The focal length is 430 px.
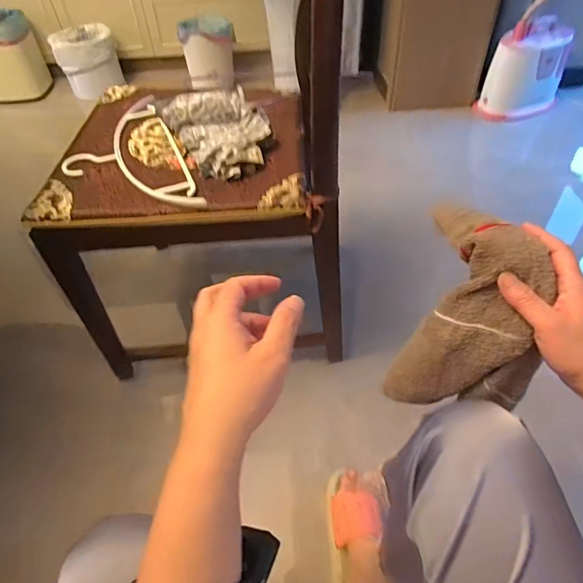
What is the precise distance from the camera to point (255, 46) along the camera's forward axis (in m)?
1.810

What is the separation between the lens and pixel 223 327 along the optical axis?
0.978ft

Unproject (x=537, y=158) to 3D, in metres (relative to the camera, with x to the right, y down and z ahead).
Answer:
(1.110, -0.599, 1.913)

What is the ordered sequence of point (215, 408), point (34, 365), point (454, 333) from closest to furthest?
point (215, 408), point (454, 333), point (34, 365)

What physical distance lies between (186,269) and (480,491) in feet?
3.531

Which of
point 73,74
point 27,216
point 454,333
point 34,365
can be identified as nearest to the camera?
point 454,333

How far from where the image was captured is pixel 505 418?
40.7cm

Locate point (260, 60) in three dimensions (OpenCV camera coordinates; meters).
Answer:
(-0.134, -1.013, 1.880)

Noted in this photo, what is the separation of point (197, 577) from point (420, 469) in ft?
0.820

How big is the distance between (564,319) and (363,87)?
76.98 inches

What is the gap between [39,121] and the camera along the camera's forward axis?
1.965 m

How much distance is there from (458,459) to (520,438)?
6.3 cm

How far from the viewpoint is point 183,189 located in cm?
68.6

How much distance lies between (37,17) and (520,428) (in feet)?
8.157

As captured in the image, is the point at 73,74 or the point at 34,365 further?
the point at 73,74

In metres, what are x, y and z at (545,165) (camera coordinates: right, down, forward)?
(1.191, -0.590, 1.987)

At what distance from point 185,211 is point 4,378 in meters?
0.893

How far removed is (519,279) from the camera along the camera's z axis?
1.211ft

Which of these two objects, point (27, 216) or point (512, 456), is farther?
point (27, 216)

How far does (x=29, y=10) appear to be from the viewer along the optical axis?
1927 millimetres

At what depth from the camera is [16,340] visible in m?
1.231

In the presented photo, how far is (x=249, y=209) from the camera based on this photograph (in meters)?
0.677

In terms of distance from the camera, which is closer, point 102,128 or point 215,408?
point 215,408
